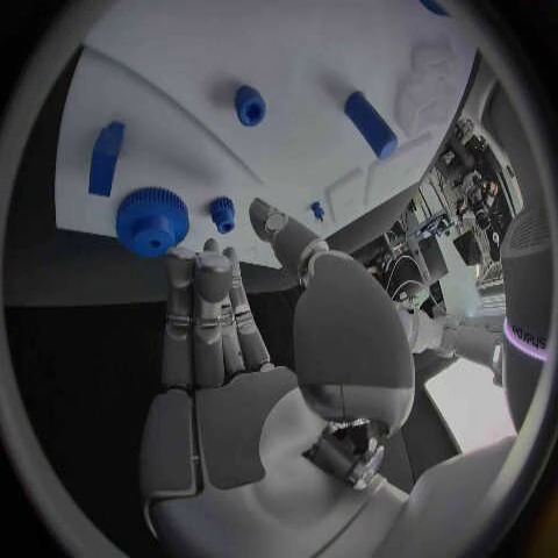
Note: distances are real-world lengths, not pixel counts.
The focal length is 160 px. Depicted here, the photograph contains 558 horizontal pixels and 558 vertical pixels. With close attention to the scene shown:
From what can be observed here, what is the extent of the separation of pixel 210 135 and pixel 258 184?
0.059m

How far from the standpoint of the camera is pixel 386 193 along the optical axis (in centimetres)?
23.4

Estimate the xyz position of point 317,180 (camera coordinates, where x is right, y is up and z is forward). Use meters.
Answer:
(0.047, 0.084, 0.153)

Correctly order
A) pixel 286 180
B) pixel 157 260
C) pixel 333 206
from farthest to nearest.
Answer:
pixel 333 206 → pixel 157 260 → pixel 286 180

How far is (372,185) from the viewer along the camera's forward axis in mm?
190

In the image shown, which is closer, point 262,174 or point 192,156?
point 192,156

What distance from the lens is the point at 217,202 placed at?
0.123m

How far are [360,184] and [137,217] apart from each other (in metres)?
0.241

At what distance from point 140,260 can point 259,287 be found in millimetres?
386

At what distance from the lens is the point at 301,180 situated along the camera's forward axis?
14.5 cm

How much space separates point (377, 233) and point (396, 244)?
0.783 metres

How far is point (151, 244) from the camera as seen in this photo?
0.100m

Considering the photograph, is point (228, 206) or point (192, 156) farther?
point (228, 206)

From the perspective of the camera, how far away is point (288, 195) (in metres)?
0.160

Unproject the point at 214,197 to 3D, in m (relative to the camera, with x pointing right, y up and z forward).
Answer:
(-0.051, 0.055, 0.121)

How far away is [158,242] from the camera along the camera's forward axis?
105 mm

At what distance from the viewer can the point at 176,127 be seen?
6.1 centimetres

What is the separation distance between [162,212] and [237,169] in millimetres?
62

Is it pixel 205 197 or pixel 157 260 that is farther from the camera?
pixel 157 260

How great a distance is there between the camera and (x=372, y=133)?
6.4 cm

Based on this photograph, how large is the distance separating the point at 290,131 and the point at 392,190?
267 millimetres

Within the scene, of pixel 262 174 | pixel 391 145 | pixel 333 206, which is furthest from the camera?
pixel 333 206

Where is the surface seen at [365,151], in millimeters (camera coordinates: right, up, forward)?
(94, 105, 126)
